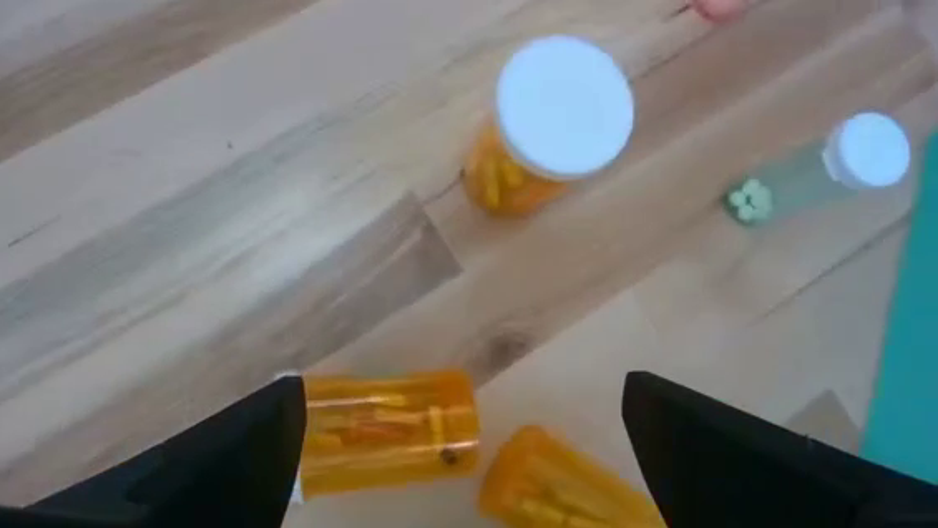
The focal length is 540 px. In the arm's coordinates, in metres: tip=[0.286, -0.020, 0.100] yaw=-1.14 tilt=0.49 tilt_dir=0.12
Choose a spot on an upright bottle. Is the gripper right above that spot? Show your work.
Upright bottle: at (550, 123)
Going straight down, the gripper lands at: (405, 384)
Offset right in the image ~ 0.040 m
Offset up in the image ~ 0.081 m
Image right, in the arm's axes = (cos(yaw), sin(yaw)) = (cos(-1.14), sin(-1.14)) = (0.418, -0.909)
Image up, in the arm's axes = (-sin(yaw), cos(yaw)) = (0.909, 0.418)
Move = offset right * image right + offset up * image up = 0.040 * (0.418, -0.909) + 0.081 * (0.909, 0.418) = (0.090, -0.003) m
Target = tip + move = (0.286, -0.020) + (0.090, -0.003) = (0.376, -0.023) m
Length of the move = sqrt(0.090**2 + (-0.003)**2) = 0.090 m
Lined up (within 0.02 m)? 0.090 >= 0.02, so no
